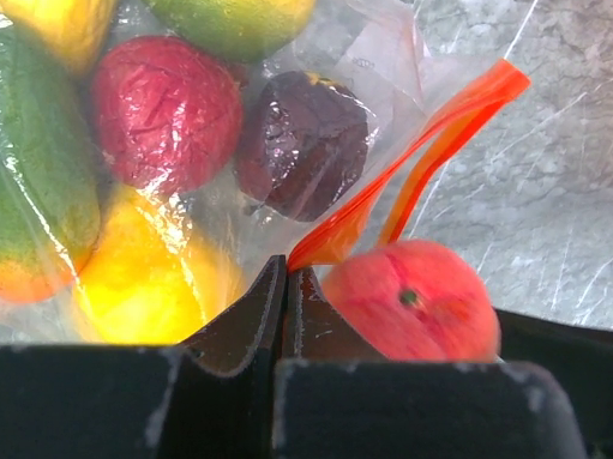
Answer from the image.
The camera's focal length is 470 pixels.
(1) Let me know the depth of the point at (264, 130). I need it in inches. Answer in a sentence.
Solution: In this image, the depth of the point at (264, 130) is roughly 9.5 in.
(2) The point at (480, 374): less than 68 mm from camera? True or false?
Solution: true
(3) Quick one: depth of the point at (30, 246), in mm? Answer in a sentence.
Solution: Looking through the camera, the point at (30, 246) is about 198 mm away.
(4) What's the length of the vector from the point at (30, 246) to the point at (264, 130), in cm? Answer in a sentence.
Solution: In the real scene, the point at (30, 246) and the point at (264, 130) are separated by 11.9 cm, point to point.
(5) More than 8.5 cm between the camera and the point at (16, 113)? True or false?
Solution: true
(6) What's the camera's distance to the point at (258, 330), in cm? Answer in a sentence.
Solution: Looking through the camera, the point at (258, 330) is about 8.8 cm away.
